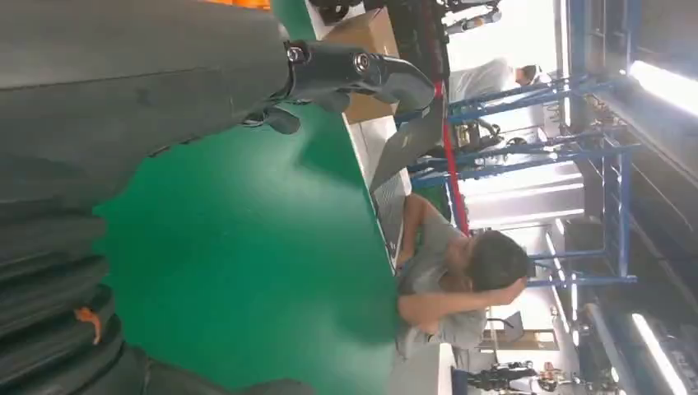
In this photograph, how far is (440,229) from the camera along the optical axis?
111.5 cm

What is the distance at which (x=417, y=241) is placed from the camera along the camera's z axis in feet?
3.770

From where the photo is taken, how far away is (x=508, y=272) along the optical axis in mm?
838

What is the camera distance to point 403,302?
933 mm

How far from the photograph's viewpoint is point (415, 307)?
0.915 meters

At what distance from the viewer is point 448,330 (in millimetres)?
1002

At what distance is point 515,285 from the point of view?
83.8 centimetres

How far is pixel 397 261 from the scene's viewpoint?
105.2cm
